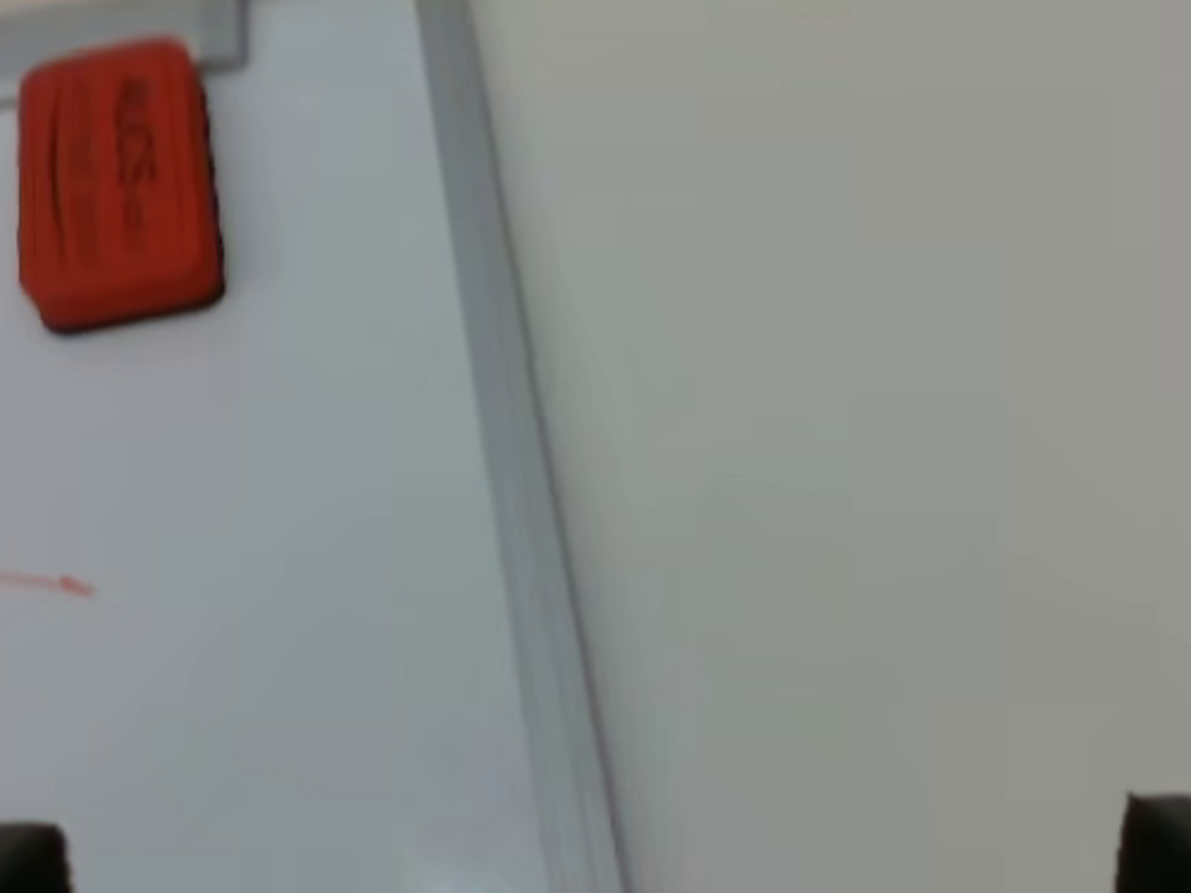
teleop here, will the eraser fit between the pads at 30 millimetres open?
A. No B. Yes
A. No
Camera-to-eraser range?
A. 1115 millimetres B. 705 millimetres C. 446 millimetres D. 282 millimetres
C. 446 millimetres
